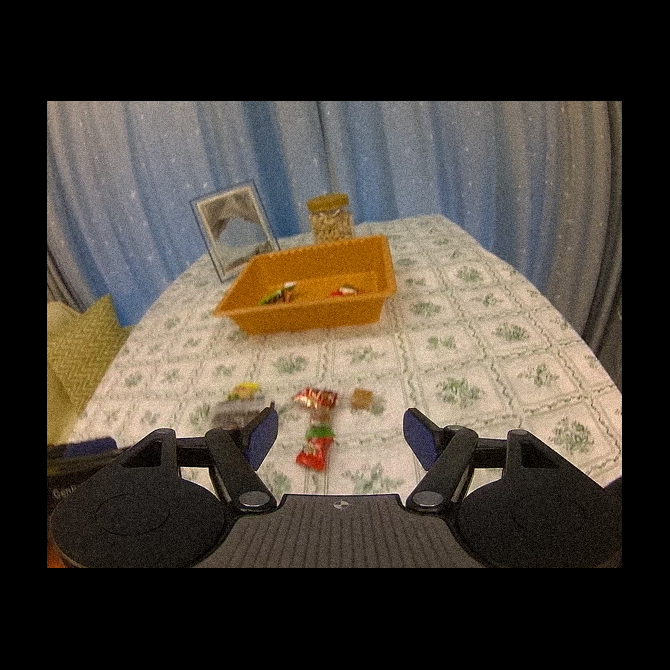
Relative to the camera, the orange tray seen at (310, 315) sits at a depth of 41.7 centimeters.
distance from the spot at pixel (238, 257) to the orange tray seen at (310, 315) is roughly 34.8 centimeters
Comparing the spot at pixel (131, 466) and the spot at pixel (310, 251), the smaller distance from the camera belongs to the spot at pixel (131, 466).
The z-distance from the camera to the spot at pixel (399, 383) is 32.4 centimeters.
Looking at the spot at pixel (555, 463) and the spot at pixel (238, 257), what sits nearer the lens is the spot at pixel (555, 463).
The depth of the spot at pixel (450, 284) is 47.3 centimeters.
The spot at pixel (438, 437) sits 9.3 centimeters from the camera.
